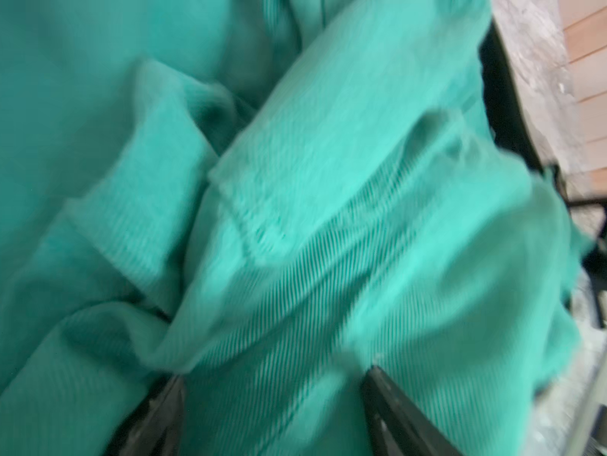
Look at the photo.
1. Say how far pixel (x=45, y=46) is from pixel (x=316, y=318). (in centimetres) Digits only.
12.7
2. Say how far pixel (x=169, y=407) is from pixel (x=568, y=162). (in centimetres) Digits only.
58.1
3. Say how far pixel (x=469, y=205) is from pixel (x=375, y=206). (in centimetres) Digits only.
5.0
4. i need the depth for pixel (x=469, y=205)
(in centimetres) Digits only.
12.2
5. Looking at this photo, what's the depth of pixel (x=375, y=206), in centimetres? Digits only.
10.2
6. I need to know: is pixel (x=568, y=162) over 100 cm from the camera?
no
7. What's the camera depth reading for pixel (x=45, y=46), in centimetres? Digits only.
7.7
